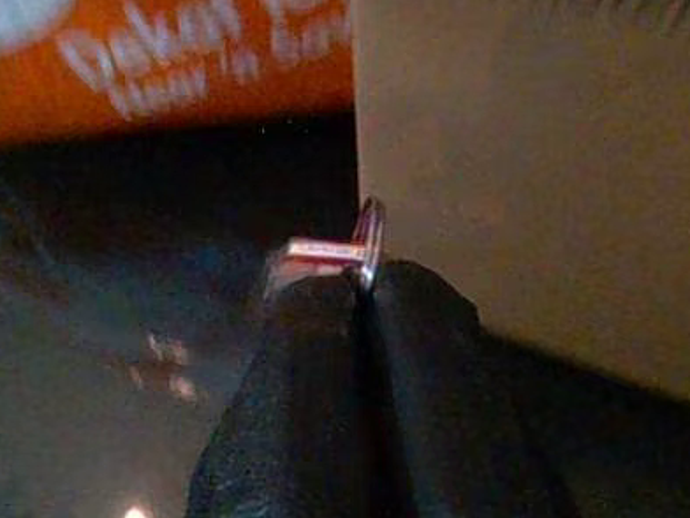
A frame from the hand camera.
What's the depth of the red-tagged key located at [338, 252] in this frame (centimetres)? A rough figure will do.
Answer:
about 11 centimetres
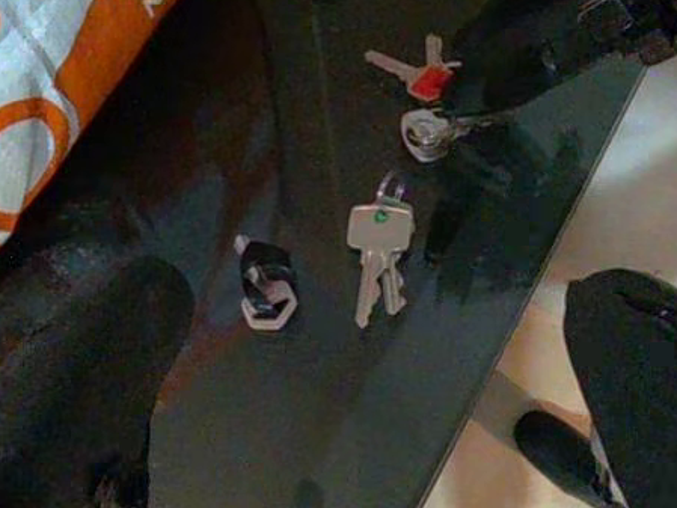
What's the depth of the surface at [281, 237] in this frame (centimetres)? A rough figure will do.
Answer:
about 28 centimetres
